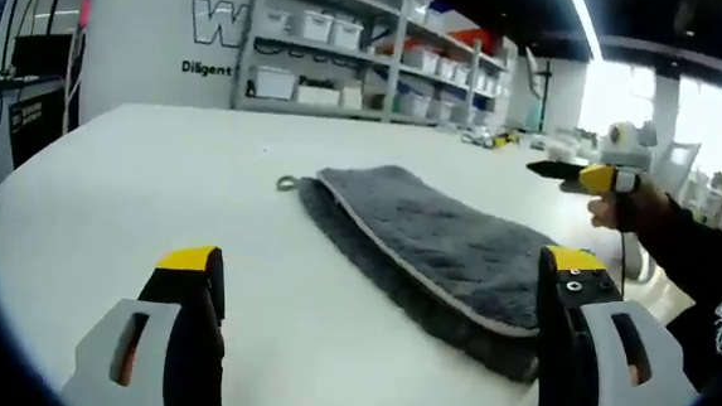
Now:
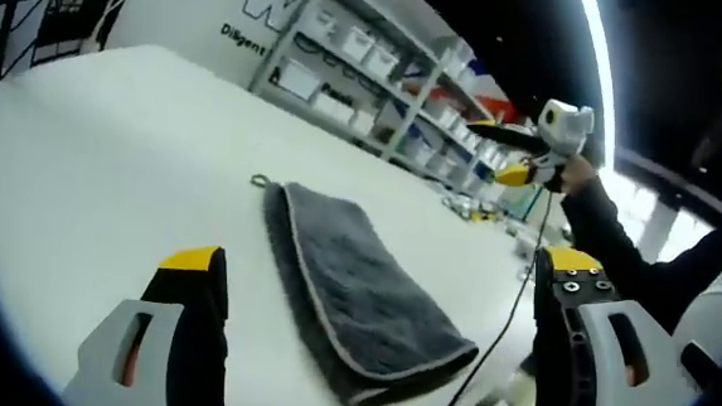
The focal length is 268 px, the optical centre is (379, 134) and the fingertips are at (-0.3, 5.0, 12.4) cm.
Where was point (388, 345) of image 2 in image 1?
[527, 290]
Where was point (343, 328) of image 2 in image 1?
[473, 295]
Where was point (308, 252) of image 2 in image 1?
[383, 233]
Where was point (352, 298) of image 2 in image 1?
[456, 260]
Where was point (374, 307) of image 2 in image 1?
[484, 258]
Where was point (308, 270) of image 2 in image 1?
[396, 252]
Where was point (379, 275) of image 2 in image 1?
[464, 224]
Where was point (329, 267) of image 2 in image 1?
[414, 239]
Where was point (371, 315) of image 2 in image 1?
[487, 269]
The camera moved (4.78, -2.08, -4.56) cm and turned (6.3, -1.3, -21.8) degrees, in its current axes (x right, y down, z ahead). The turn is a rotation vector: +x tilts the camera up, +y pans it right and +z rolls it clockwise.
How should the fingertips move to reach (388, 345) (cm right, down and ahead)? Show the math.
In image 1: (527, 290)
Lens distortion: too large to triangulate
Depth by eye ≈ 17.2 cm
Right of the camera ≈ 0.8 cm
Down from the camera ≈ 17.7 cm
From the fingertips = (right, down, depth) - fingertips = (0.8, 17.7, 17.2) - (-0.3, 5.0, 12.4) = (1.1, 12.7, 4.8) cm
Between the fingers? no
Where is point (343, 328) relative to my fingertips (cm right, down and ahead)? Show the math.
In image 1: (473, 295)
Lens distortion: too large to triangulate
Depth by eye ≈ 17.6 cm
Right of the camera ≈ -2.9 cm
Down from the camera ≈ 16.0 cm
From the fingertips = (right, down, depth) - fingertips = (-2.9, 16.0, 17.6) - (-0.3, 5.0, 12.4) = (-2.6, 11.0, 5.2) cm
Between the fingers? no
